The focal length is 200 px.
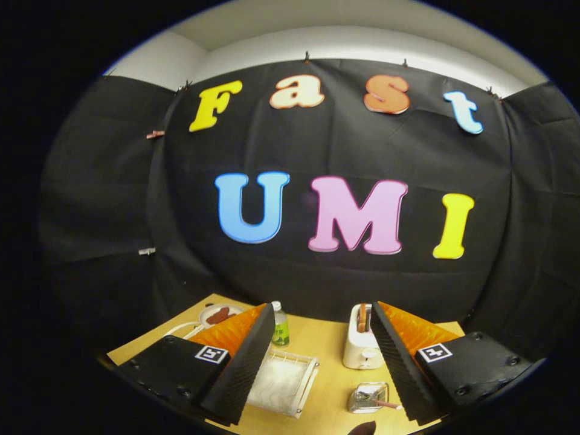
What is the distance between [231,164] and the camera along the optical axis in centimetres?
80.2

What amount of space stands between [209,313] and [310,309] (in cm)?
43.0

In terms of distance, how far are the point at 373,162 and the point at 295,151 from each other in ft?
0.971

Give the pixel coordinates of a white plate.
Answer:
(277, 382)

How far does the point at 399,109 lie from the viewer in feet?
1.955

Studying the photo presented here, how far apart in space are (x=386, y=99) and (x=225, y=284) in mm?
1206

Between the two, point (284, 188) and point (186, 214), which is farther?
point (186, 214)

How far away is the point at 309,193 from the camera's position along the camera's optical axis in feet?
2.356

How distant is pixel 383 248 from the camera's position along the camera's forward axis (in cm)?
66.3

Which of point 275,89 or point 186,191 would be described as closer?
point 275,89

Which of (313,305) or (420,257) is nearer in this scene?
(420,257)

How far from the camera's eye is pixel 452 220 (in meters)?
0.581

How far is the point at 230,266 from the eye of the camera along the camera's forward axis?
849mm

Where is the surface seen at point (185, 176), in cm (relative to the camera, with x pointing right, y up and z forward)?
(-53.9, 23.9, 88.5)

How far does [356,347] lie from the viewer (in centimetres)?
35.4

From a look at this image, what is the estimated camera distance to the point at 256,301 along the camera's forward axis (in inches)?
32.81

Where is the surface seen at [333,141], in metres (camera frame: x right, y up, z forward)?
(0.150, 0.328, 0.680)

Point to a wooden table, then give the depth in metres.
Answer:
[328, 344], 0.518 metres

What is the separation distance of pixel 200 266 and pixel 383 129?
109.8 cm
